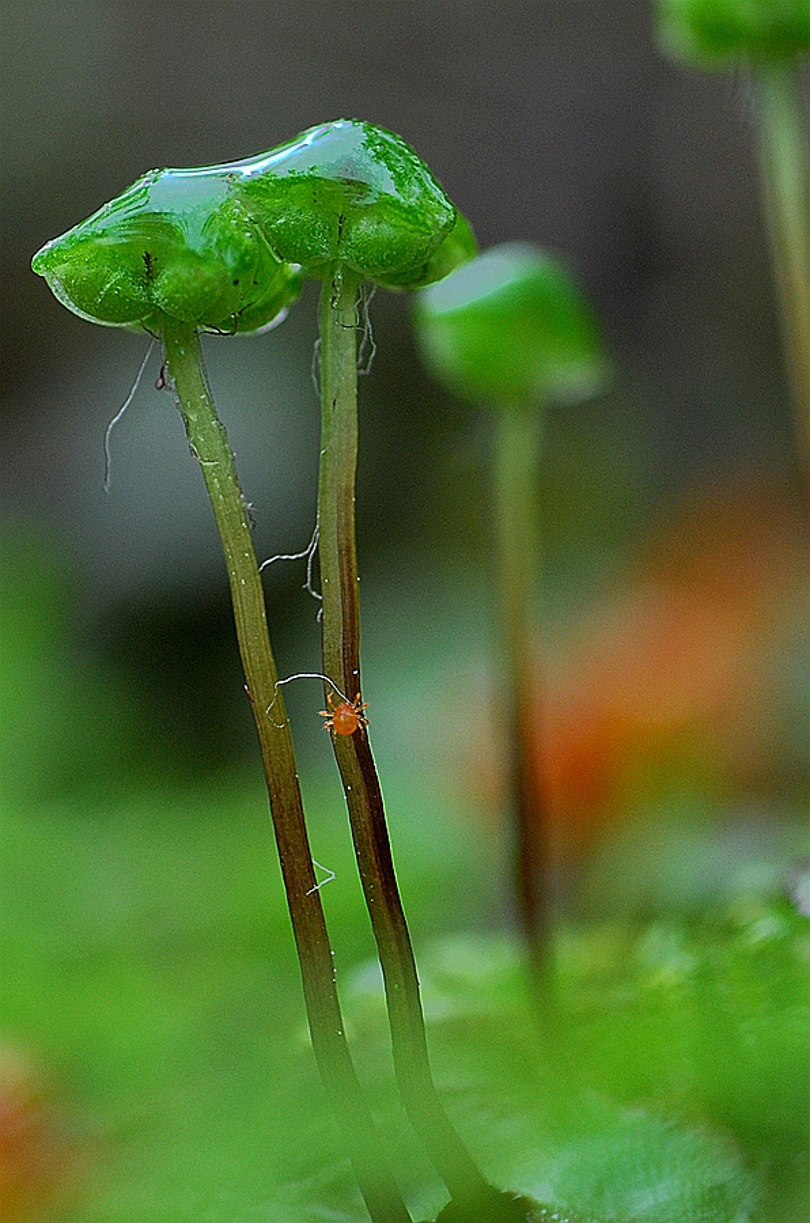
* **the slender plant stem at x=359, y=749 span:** 1.7 centimetres.
